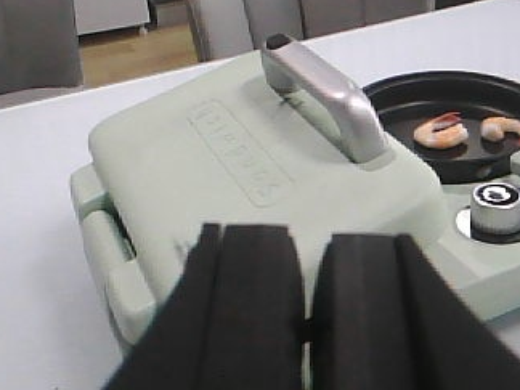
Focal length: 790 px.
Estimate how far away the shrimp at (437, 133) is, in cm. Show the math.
Actual size ≈ 3.9 cm
Opposite edges: (416, 142), (462, 125)
Apparent size = √((462 − 416)² + (142 − 125)²) = 49 px
Distance from the camera = focal length × actual size / apparent size = 790 × 3.9 / 49 = 62.9 cm
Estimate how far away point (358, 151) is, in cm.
45.0
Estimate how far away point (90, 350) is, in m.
0.509
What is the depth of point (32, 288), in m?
0.574
